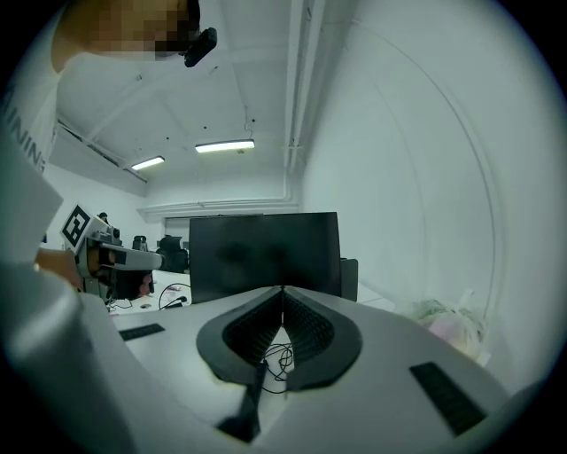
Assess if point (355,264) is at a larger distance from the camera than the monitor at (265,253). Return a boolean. True
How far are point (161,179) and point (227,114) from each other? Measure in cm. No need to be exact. Approx. 318cm
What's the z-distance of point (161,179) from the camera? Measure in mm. Approx. 3294mm
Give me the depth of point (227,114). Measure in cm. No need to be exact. Approx. 202cm
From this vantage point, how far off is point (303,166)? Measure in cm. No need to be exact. Approx. 305cm
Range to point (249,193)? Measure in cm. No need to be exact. Approx. 339cm
